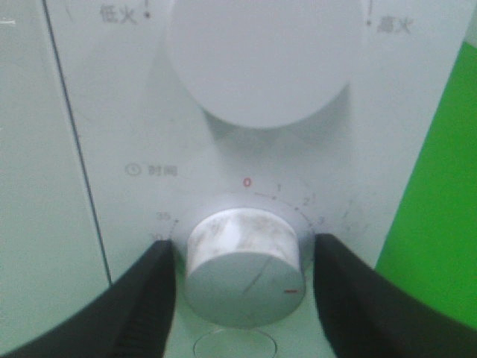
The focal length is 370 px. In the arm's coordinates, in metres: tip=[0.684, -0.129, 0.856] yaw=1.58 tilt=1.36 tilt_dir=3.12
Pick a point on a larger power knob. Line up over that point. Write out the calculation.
Larger power knob: pixel (261, 60)
Spot straight below the gripper: (239, 261)
Error right in the image ≈ -0.005 m (measured parallel to the ground, though from here the point appears right of the landing spot)
Error up in the image ≈ -0.014 m (measured parallel to the ground, though from here the point appears above the landing spot)
Image right, in the arm's axes = (cos(yaw), sin(yaw)) = (cos(1.58), sin(1.58)) = (-0.009, 1.000)
Image up, in the arm's axes = (-sin(yaw), cos(yaw)) = (-1.000, -0.009)
Move = error right × image right + error up × image up = -0.005 × (-0.009, 1.000) + (-0.014) × (-1.000, -0.009) = (0.014, -0.005) m
Target = tip + move = (0.684, -0.129) + (0.014, -0.005) = (0.698, -0.134) m
Length of the move = √(0.014² + (-0.005)²) = 0.015 m
Lined up before the move (within 0.02 m)? 0.015 < 0.02, so yes
